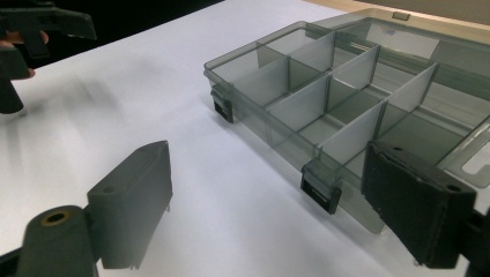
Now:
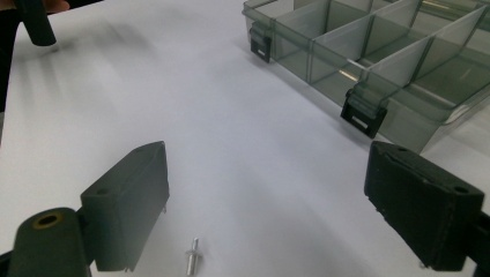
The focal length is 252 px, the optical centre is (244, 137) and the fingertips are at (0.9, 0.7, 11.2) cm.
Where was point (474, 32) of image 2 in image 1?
[430, 86]
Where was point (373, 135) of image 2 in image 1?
[333, 211]
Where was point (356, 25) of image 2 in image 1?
[312, 88]
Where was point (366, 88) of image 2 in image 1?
[320, 167]
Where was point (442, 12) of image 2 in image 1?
[399, 64]
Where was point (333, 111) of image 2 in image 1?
[294, 179]
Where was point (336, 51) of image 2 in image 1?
[292, 120]
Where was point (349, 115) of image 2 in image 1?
[309, 189]
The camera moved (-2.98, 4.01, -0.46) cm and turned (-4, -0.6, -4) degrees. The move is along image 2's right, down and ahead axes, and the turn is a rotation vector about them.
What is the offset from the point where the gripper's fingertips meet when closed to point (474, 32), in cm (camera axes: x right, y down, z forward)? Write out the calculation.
Same point in image 1: (430, 86)
Lens distortion: small
Without the rotation = (430, 86) rotated by (4, 0.6, 4) degrees = (441, 81)
Shift in y = 81 - 32 = 49 px
Pixels from centre = 81 - 137 = -56 px
Depth = (focal length * move down - pixels from centre * move ahead) / shift = (252 * 4.01 - (-56) * (-0.46)) / 49 = (1010.52 - 25.76) / 49 = 984.76 / 49 = 20.1 cm
Right of the camera ≈ 18.5 cm
Down from the camera ≈ -8.5 cm
Offset = (right, down, depth) - fingertips = (18.5, -8.5, 20.1) - (0.9, 0.7, 11.2) = (17.6, -9.2, 8.9) cm
Between the fingers? no
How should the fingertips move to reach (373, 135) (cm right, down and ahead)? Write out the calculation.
Same point in image 1: (333, 211)
Lens distortion: small
Without the rotation = (333, 211) rotated by (4, 0.6, 4) degrees = (330, 198)
Shift in y = 198 - 135 = 63 px
Pixels from centre = 198 - 137 = 61 px
Depth = (focal length * move down - pixels from centre * move ahead) / shift = (252 * 4.01 - 61 * (-0.46)) / 63 = (1010.52 - (-28.06)) / 63 = 1038.58 / 63 = 16.5 cm
Right of the camera = (x - centre x) * depth / focal length = (373 - 244) * 16.5 / 252 = 8.4 cm
Down from the camera = (y - centre y) * depth / focal length = (135 - 137) * 16.5 / 252 = -0.1 cm
Offset = (right, down, depth) - fingertips = (8.4, -0.1, 16.5) - (0.9, 0.7, 11.2) = (7.5, -0.8, 5.3) cm
Between the fingers? no
